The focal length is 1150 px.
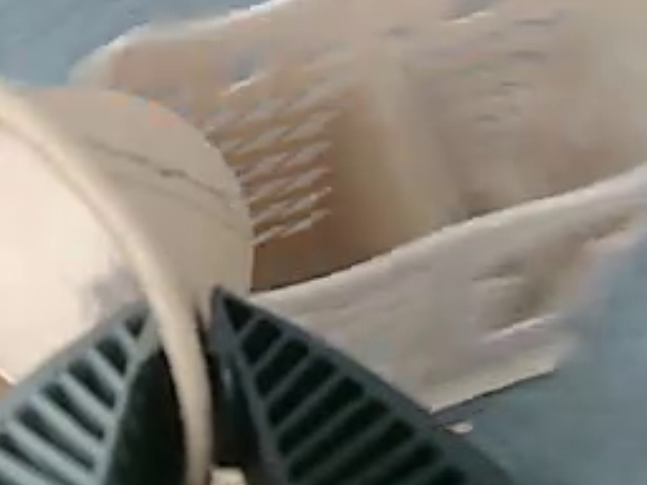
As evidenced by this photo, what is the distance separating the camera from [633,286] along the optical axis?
0.396 m

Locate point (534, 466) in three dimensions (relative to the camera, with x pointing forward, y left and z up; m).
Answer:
(0.374, -0.067, -0.070)

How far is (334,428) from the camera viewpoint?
107 mm

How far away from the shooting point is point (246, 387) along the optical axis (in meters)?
0.114

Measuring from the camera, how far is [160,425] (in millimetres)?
118

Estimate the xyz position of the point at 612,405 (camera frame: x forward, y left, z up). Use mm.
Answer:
(383, -94, -53)

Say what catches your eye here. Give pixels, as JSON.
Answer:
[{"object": "basket", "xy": [489, 119]}]

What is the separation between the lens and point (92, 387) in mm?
113

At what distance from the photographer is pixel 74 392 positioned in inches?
4.30

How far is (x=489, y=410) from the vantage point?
377 mm

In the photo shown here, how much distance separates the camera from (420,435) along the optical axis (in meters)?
0.105
